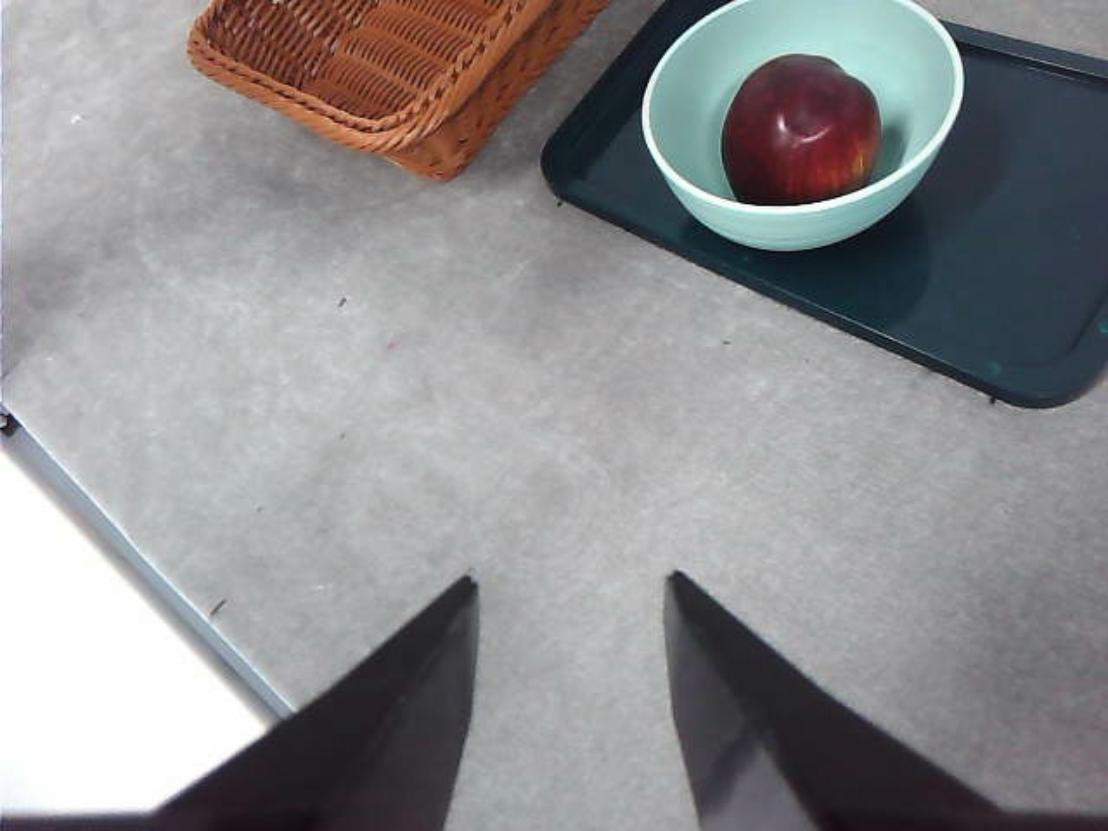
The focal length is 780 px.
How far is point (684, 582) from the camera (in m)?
0.117
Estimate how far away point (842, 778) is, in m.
0.070
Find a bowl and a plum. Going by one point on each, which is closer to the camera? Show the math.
Bowl: at (681, 122), depth ≈ 33.9 cm
Plum: at (800, 128), depth ≈ 30.0 cm
Comparison: 30.0 < 33.9
Closer: plum
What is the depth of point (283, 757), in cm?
7.5
